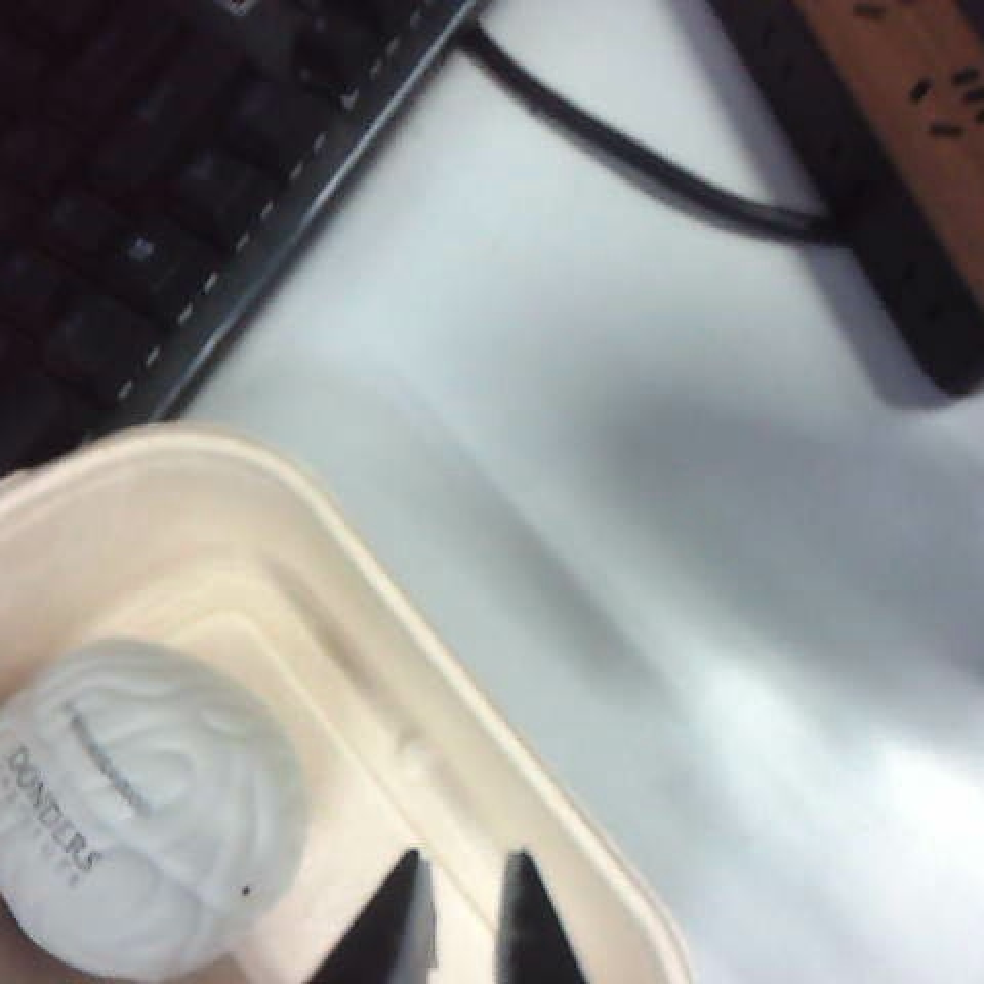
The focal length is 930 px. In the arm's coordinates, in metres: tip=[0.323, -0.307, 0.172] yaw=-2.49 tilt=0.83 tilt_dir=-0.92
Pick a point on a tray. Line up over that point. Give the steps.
Tray: at (562, 864)
Going straight down, the gripper lands at: (510, 832)
Error right in the image: about 0.012 m
Error up in the image: about -0.006 m
Image right, in the arm's axes = (cos(yaw), sin(yaw)) = (cos(-2.49), sin(-2.49)) = (-0.795, -0.606)
Image up, in the arm's axes = (-sin(yaw), cos(yaw)) = (0.606, -0.795)
Move = error right * image right + error up * image up = 0.012 * (-0.795, -0.606) + (-0.006) * (0.606, -0.795) = (-0.013, -0.003) m
Target = tip + move = (0.323, -0.307) + (-0.013, -0.003) = (0.310, -0.310) m
Distance to move = sqrt((-0.013)^2 + (-0.003)^2) = 0.013 m
Lined up before the move (within 0.02 m)? 0.013 < 0.02, so yes
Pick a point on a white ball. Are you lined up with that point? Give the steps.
White ball: at (136, 829)
Going straight down, the gripper lands at: (510, 832)
Error right in the image: about -0.068 m
Error up in the image: about -0.001 m
Image right, in the arm's axes = (cos(yaw), sin(yaw)) = (cos(-2.49), sin(-2.49)) = (-0.795, -0.606)
Image up, in the arm's axes = (-sin(yaw), cos(yaw)) = (0.606, -0.795)
Move = error right * image right + error up * image up = -0.068 * (-0.795, -0.606) + (-0.001) * (0.606, -0.795) = (0.053, 0.042) m
Target = tip + move = (0.323, -0.307) + (0.053, 0.042) = (0.376, -0.265) m
Distance to move = sqrt(0.053^2 + 0.042^2) = 0.068 m
Lined up (within 0.02 m)? 0.068 >= 0.02, so no
